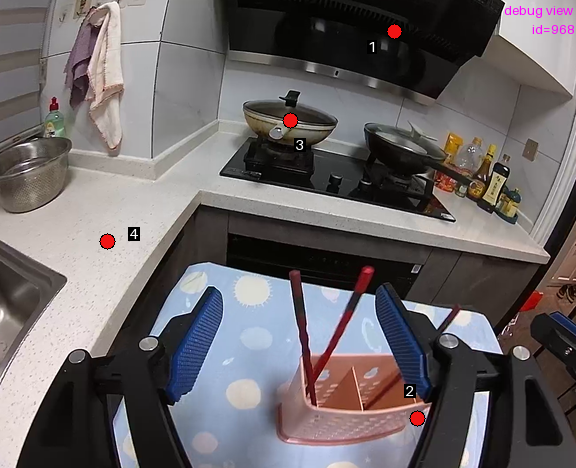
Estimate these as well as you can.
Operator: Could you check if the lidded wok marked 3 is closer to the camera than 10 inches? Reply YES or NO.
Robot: NO
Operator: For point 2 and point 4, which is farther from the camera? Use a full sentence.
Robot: In terms of distance to the camera, between point 2 and point 4 the larger belongs to point 4.
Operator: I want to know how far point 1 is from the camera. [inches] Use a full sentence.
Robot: Point 1 has a depth from the camera of 26.7 inches.
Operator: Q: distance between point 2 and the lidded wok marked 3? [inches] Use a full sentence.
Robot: The distance of point 2 from the lidded wok marked 3 is about 30.2 inches.
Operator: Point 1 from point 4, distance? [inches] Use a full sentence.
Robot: A string stretched from point 1 to point 4 would measure 40.2 inches.
